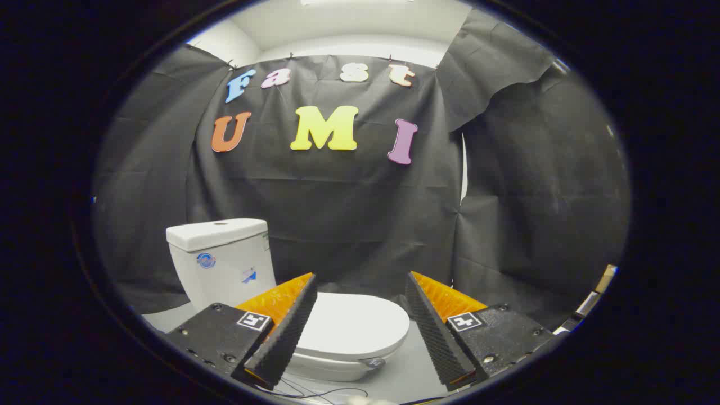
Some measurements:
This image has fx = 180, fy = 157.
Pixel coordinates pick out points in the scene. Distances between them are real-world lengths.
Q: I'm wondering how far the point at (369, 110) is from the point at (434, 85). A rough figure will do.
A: Approximately 0.61 meters
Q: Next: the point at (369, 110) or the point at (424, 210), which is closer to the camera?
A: The point at (369, 110)
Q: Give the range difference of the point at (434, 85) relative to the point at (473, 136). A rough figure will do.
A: Approximately 0.16 meters
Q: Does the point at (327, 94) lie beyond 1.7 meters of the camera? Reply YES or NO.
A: NO
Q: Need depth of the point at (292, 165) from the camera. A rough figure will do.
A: Approximately 0.97 meters
